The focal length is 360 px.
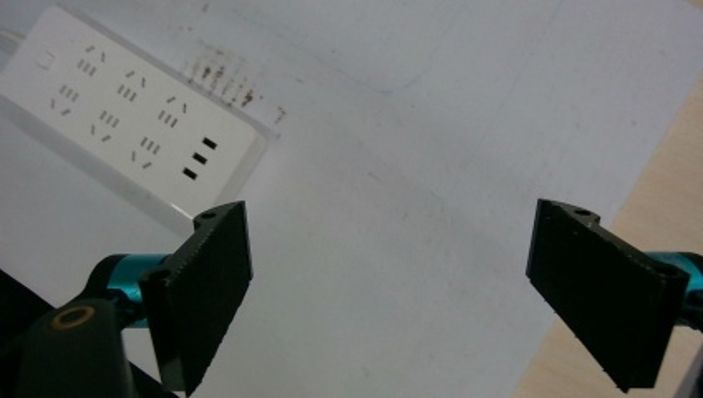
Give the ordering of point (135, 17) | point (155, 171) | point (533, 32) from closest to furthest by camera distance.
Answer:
1. point (155, 171)
2. point (533, 32)
3. point (135, 17)

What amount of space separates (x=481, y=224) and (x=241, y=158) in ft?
0.64

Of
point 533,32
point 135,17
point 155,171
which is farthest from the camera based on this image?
point 135,17

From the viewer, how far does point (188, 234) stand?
30.2cm

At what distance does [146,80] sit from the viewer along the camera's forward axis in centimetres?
28.7

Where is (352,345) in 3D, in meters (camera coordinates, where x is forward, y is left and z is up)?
(0.286, -0.001, -0.117)

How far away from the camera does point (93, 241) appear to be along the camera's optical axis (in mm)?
306

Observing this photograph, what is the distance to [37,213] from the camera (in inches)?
12.27

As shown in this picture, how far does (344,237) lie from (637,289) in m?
0.23

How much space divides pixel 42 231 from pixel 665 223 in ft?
1.70

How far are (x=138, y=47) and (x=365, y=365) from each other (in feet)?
1.11

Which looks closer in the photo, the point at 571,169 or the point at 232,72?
the point at 571,169

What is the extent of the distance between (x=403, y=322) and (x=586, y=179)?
0.19 metres

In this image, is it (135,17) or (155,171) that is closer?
(155,171)

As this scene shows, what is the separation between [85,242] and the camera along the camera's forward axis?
1.007 feet

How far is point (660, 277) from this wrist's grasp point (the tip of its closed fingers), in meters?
0.07

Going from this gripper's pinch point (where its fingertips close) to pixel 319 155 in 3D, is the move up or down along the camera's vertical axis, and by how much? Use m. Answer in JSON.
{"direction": "up", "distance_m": 0.043}

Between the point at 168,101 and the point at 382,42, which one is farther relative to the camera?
the point at 382,42

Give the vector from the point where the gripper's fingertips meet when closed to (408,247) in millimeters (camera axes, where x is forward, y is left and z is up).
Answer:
(178, -38, -33)

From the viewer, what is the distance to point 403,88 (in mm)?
303

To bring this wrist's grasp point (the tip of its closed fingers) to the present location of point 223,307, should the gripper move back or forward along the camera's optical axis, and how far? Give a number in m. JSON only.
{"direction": "back", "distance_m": 0.028}

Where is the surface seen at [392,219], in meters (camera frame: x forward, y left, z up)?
(0.293, -0.033, -0.017)

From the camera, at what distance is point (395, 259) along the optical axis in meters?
0.29

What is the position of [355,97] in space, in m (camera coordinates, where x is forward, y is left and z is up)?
(0.305, -0.004, 0.086)

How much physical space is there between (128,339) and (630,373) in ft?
1.11

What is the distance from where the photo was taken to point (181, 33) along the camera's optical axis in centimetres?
32.0

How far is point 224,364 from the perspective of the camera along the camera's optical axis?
0.954 feet
